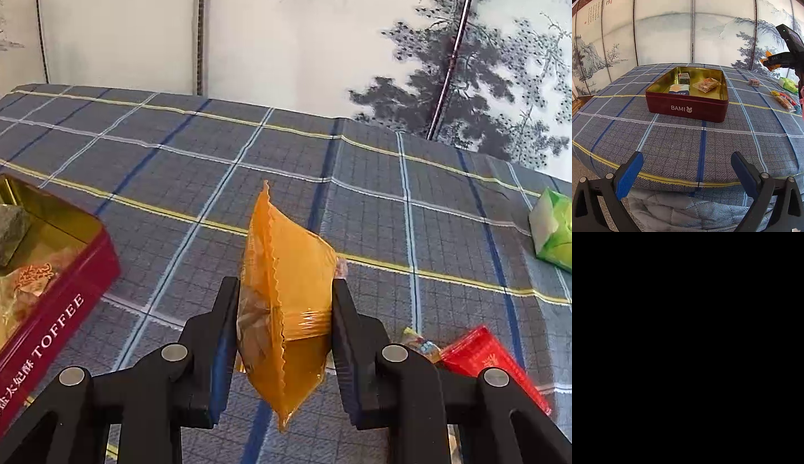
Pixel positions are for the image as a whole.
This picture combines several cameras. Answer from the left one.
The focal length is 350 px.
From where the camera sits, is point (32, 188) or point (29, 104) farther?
point (29, 104)

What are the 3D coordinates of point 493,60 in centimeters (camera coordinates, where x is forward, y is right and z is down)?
(50.9, 39.9, -31.7)

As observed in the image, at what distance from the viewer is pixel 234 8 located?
0.554 metres

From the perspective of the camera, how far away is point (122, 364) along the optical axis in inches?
8.37

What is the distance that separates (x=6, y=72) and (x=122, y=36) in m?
0.603

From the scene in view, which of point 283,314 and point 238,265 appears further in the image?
point 238,265

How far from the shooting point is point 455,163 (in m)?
0.466

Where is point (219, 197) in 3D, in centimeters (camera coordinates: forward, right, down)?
(35.7, -7.1, -3.7)

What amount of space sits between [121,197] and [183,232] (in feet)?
0.301

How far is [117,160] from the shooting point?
0.384m

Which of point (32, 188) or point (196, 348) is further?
point (32, 188)

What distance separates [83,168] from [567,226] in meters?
0.585

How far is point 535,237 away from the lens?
1.147 ft

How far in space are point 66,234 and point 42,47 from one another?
77.2 centimetres

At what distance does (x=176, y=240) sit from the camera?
0.997 ft

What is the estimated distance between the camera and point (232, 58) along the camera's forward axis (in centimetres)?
62.7

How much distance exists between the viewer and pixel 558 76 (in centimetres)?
49.6
